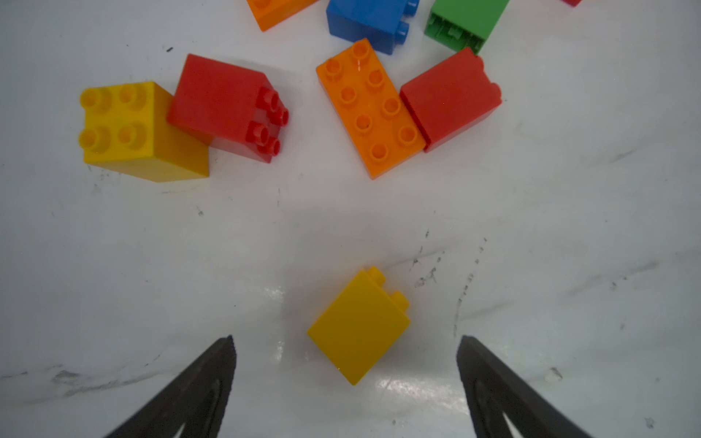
Q: Distance of the blue brick near (x=359, y=19) from the lens (inches)? Return JSON.
A: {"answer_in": 4.9}
Q: How far is the yellow brick near (x=130, y=142) displaced sideways from the gripper fingers (inches)? Return JSON. Use signs: + is right.
A: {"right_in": -3.5}
Q: Does the TCP fall short of the yellow brick near (x=130, y=142) after 3 inches along its heading? Return JSON.
A: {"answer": false}
Q: how much do we shift the wrist sideways to center the fingers on the blue brick near (x=359, y=19)
(in inches) Return JSON. Count right as positive.
A: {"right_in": 0.2}
Q: State the up/down offset of the blue brick near (x=359, y=19) from the gripper's pointing line in the gripper frame. (in inches) Return JSON. Positive means down.
A: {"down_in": -4.5}
